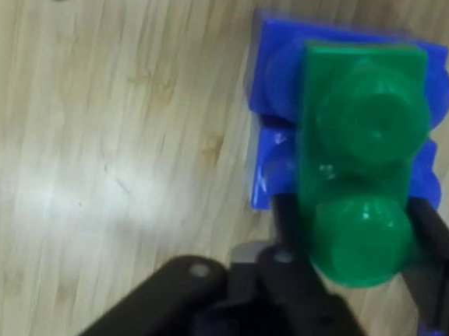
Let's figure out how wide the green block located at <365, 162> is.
Around 30 mm.
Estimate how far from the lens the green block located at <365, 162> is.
Around 144 mm.
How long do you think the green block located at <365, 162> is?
Around 63 mm.
